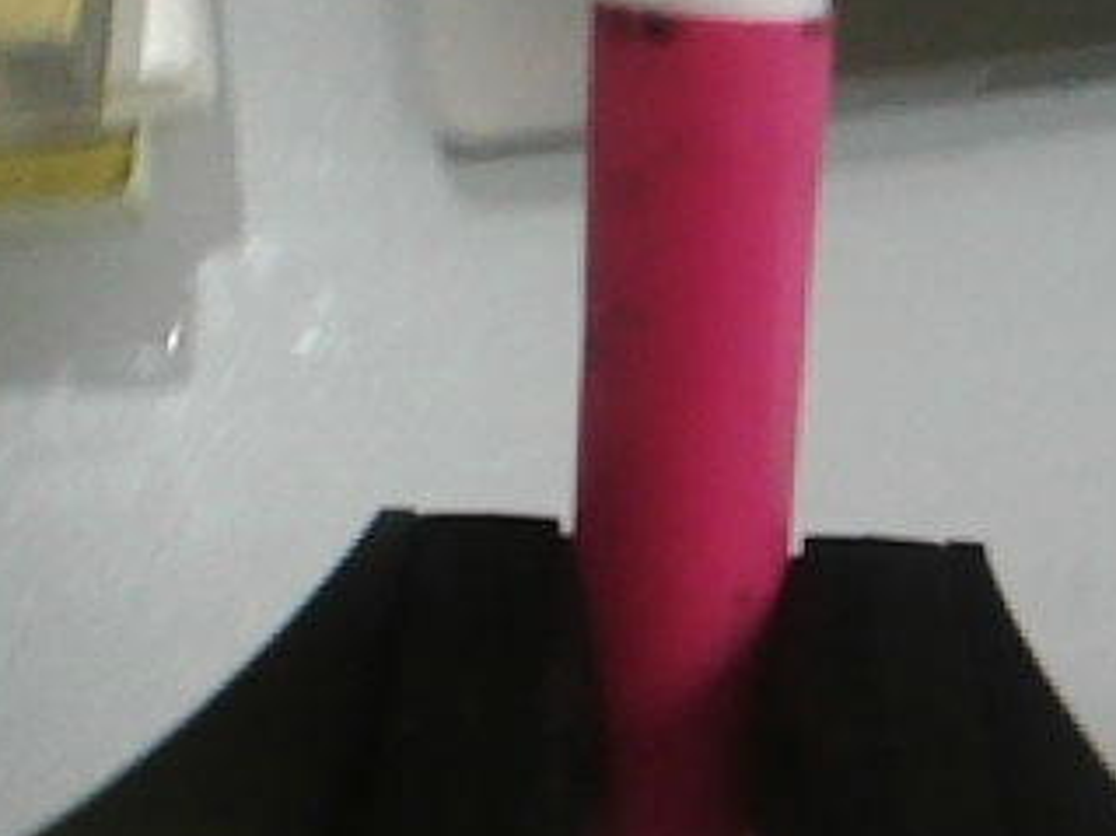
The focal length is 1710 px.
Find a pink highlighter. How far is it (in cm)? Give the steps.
Pixel: (708, 85)
Edge pixels: (577, 541), (790, 551)
Size in the image = √((790 - 577)² + (551 - 541)²) = 213 px
Real size ≈ 1.3 cm
Depth = focal length · real size / size in the image = 1710 · 1.3 / 213 = 10.4 cm
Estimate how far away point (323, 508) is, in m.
0.350
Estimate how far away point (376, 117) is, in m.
0.390
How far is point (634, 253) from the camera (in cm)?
9.9
